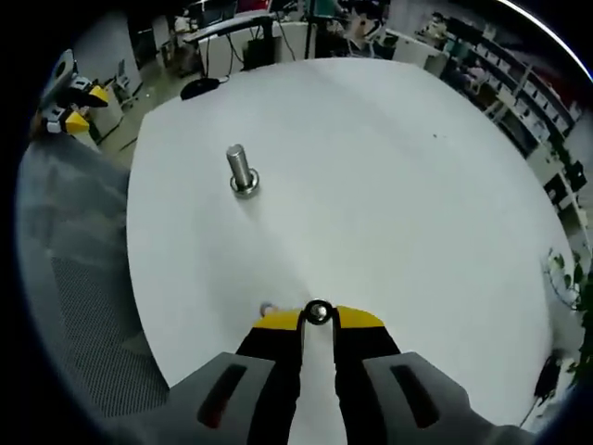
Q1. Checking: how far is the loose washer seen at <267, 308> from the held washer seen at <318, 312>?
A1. 3.4 inches.

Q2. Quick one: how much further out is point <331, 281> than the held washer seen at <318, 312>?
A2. 3.2 inches.

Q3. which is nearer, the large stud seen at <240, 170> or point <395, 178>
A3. The large stud seen at <240, 170>.

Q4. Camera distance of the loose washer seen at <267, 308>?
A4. 7.0 inches.

